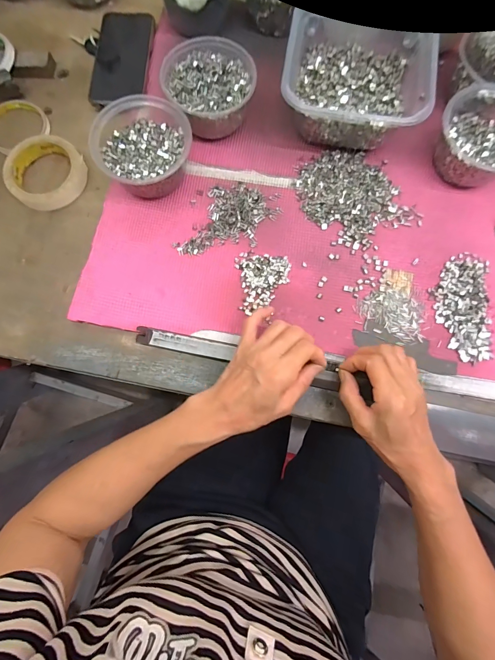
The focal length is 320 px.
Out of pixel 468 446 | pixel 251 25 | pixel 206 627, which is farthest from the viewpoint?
pixel 251 25

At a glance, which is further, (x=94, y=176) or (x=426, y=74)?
(x=94, y=176)

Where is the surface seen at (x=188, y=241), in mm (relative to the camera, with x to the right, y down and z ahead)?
(-75, -112, 404)

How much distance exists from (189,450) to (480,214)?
0.456 meters

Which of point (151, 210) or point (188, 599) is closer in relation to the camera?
point (188, 599)

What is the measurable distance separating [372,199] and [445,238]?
104mm

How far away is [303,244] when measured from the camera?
40.5 cm

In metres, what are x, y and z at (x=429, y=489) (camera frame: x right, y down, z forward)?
(0.166, 0.146, 0.293)

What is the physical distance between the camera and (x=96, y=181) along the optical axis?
1.428ft

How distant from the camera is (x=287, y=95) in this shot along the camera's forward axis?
14.63 inches

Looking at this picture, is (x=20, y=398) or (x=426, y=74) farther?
(x=20, y=398)

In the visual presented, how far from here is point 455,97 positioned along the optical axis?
37.5 centimetres

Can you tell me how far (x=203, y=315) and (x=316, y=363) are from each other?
0.146 m

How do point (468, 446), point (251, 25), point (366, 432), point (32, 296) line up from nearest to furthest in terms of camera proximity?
point (366, 432)
point (468, 446)
point (32, 296)
point (251, 25)

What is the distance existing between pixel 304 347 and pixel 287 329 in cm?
2.8

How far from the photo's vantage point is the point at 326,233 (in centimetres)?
40.6

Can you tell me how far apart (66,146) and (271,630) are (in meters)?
0.575

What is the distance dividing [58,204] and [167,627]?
1.532 ft

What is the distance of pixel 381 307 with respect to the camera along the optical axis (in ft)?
1.269

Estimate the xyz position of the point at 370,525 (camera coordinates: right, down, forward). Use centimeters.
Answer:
(18.2, 29.0, 47.5)

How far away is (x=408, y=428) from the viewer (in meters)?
0.293

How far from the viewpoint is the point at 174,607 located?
251mm

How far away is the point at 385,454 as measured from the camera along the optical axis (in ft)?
1.001
